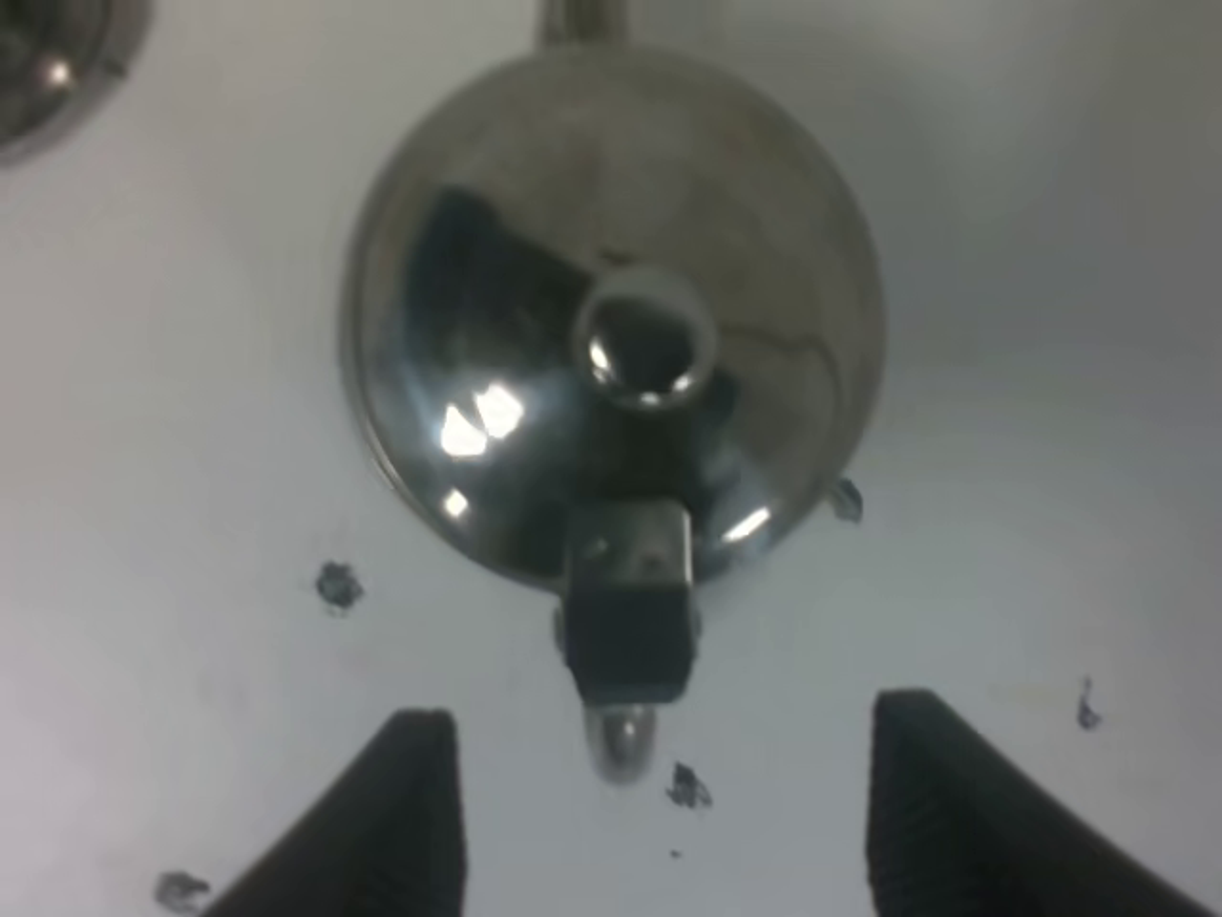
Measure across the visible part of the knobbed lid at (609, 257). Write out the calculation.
True size ≈ 5.9 cm
Opposite edges: (596, 47), (624, 499)
Apparent size = √((624 − 596)² + (499 − 47)²) = 453 px
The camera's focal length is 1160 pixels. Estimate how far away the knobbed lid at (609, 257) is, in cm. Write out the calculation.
Distance = focal length × true size ÷ apparent size = 1160 × 5.9 ÷ 453 = 15.1 cm
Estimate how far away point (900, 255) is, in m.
0.250
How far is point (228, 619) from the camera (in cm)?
24.0
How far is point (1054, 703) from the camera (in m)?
0.261
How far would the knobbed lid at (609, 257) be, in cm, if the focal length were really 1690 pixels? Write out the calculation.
Distance = focal length × true size ÷ apparent size = 1690 × 5.9 ÷ 453 = 22.0 cm
